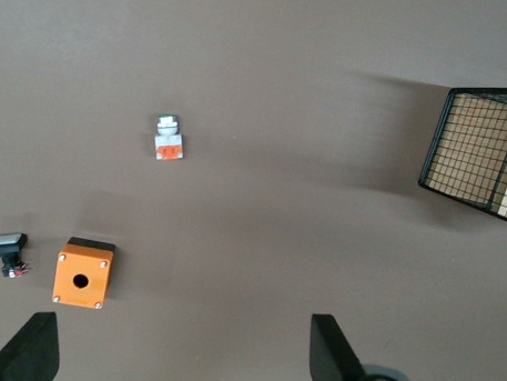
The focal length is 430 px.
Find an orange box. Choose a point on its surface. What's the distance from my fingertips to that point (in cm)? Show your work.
Where the fingertips would meet: pixel (184, 338), depth: about 16.4 cm
Orange box: pixel (85, 260), depth: about 60.2 cm
Ahead = object depth - fingertip depth = 60.2 - 16.4 = 43.8 cm
Right of the fingertips: about -16.5 cm
Down from the fingertips: about 5.6 cm
Straight-line distance = sqrt(ahead^2 + right^2 + down^2) = sqrt(43.8^2 + (-16.5)^2 + 5.6^2) = 47.1 cm
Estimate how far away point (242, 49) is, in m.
0.621
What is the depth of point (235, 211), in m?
0.670
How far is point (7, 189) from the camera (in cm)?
63.7
